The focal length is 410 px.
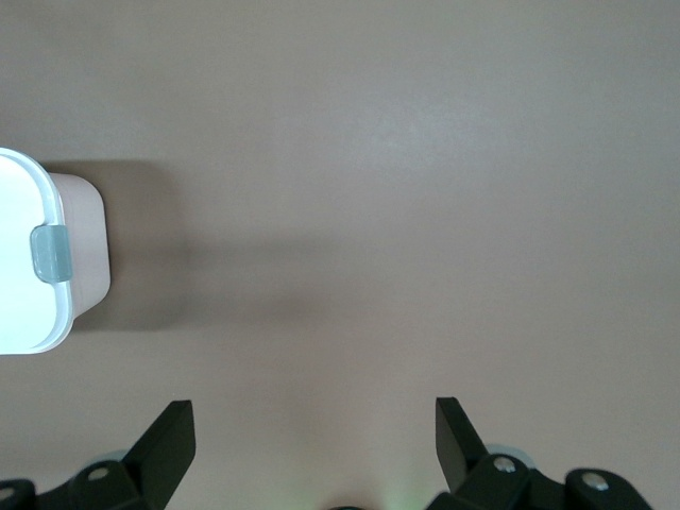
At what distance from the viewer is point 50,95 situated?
57.4 centimetres

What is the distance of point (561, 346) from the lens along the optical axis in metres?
0.629

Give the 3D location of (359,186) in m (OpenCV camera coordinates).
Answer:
(0.024, -0.101, 0.591)

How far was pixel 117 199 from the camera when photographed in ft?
1.965

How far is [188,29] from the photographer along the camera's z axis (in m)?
0.556

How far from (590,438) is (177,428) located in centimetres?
72.8

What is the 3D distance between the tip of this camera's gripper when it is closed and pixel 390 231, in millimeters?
456

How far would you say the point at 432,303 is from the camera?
62.0 centimetres

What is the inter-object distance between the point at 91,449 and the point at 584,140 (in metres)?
0.903

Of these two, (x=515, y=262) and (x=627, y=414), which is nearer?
(x=515, y=262)

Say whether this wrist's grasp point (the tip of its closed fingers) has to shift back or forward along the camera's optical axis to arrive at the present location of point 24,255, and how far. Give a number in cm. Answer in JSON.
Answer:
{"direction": "forward", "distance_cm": 29.4}

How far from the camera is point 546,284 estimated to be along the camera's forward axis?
2.007 ft

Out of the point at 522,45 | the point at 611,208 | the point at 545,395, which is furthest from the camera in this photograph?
the point at 545,395

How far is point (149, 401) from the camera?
2.151ft

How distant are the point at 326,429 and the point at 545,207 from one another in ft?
1.570

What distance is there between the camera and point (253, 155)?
23.03 inches

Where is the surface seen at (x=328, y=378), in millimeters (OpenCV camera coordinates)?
(-22, 191, 644)

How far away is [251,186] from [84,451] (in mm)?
523

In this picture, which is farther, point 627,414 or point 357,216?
point 627,414

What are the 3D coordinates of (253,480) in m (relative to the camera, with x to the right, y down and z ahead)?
(-0.149, 0.373, 0.680)

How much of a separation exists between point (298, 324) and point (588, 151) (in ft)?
1.604

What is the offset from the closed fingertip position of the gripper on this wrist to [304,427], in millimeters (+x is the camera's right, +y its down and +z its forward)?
(-51, 216, 497)

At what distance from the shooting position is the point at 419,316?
2.047ft

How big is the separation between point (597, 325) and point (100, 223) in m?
0.750

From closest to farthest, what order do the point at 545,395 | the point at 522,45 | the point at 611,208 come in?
the point at 522,45 → the point at 611,208 → the point at 545,395

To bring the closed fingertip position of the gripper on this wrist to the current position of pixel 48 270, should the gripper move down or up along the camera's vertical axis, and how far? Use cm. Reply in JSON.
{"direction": "up", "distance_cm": 4.4}

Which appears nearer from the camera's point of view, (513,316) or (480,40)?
(480,40)
